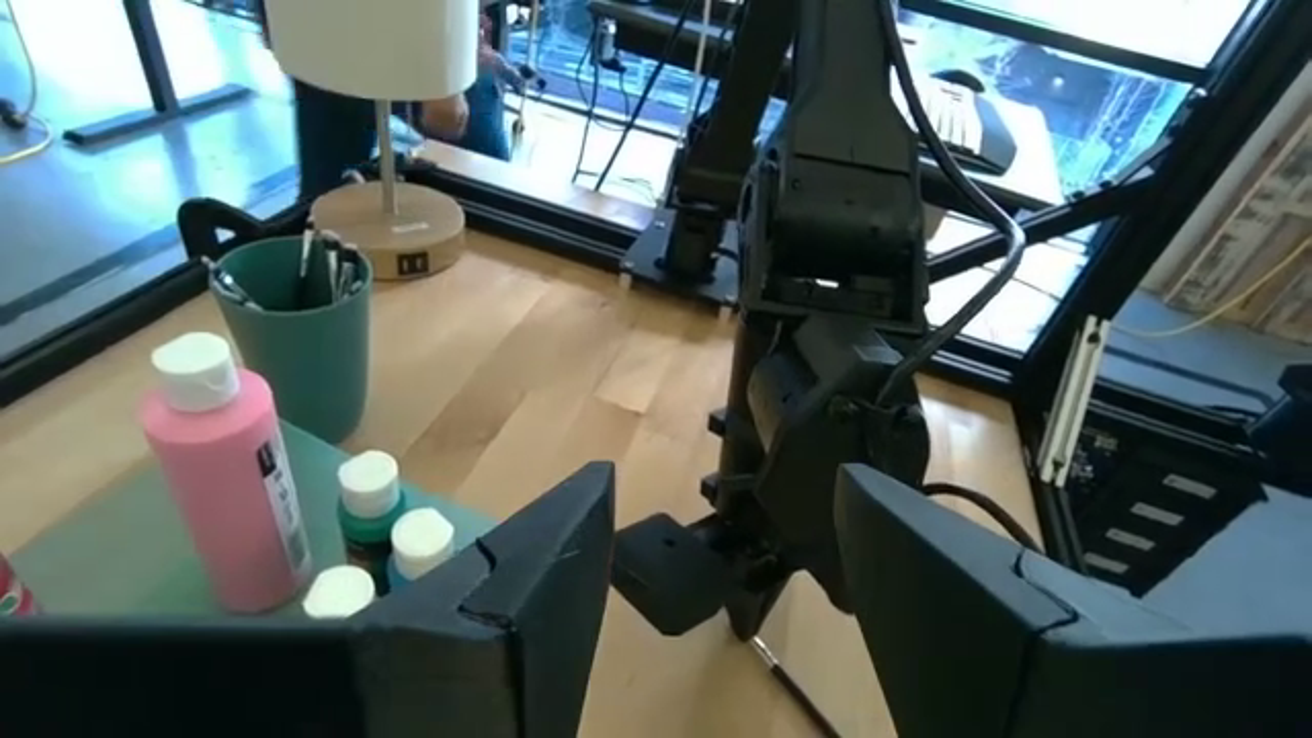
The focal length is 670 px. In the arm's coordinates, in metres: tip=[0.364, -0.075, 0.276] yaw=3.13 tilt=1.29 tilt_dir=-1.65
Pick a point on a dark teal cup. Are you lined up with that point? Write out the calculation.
Dark teal cup: at (302, 347)
Going straight down, the gripper lands: below the picture
Gap right in the picture ≈ -0.184 m
Gap up in the picture ≈ 0.242 m
Picture right, in the arm's axes = (cos(yaw), sin(yaw)) = (cos(3.13), sin(3.13)) = (-1.000, 0.012)
Picture up, in the arm's axes = (-sin(yaw), cos(yaw)) = (-0.012, -1.000)
Move = gap right × picture right + gap up × picture up = -0.184 × (-1.000, 0.012) + 0.242 × (-0.012, -1.000) = (0.181, -0.244) m
Target = tip + move = (0.364, -0.075) + (0.181, -0.244) = (0.545, -0.319) m
Distance to move = √(0.181² + (-0.244)²) = 0.304 m
Lined up (within 0.02 m)? 0.304 ≥ 0.02, so no
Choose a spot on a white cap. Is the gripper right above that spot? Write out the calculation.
White cap: at (193, 361)
Going straight down, the gripper lands: below the picture
Gap right in the picture ≈ -0.180 m
Gap up in the picture ≈ 0.141 m
Picture right, in the arm's axes = (cos(yaw), sin(yaw)) = (cos(3.13), sin(3.13)) = (-1.000, 0.012)
Picture up, in the arm's axes = (-sin(yaw), cos(yaw)) = (-0.012, -1.000)
Move = gap right × picture right + gap up × picture up = -0.180 × (-1.000, 0.012) + 0.141 × (-0.012, -1.000) = (0.178, -0.143) m
Target = tip + move = (0.364, -0.075) + (0.178, -0.143) = (0.542, -0.218) m
Distance to move = √(0.178² + (-0.143)²) = 0.228 m
Lined up (within 0.02 m)? 0.228 ≥ 0.02, so no
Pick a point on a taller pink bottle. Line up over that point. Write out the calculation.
Taller pink bottle: at (208, 411)
Going straight down, the gripper lands: below the picture
Gap right in the picture ≈ -0.175 m
Gap up in the picture ≈ 0.137 m
Picture right, in the arm's axes = (cos(yaw), sin(yaw)) = (cos(3.13), sin(3.13)) = (-1.000, 0.012)
Picture up, in the arm's axes = (-sin(yaw), cos(yaw)) = (-0.012, -1.000)
Move = gap right × picture right + gap up × picture up = -0.175 × (-1.000, 0.012) + 0.137 × (-0.012, -1.000) = (0.173, -0.139) m
Target = tip + move = (0.364, -0.075) + (0.173, -0.139) = (0.537, -0.214) m
Distance to move = √(0.173² + (-0.139)²) = 0.222 m
Lined up before moving (within 0.02 m)? 0.222 ≥ 0.02, so no
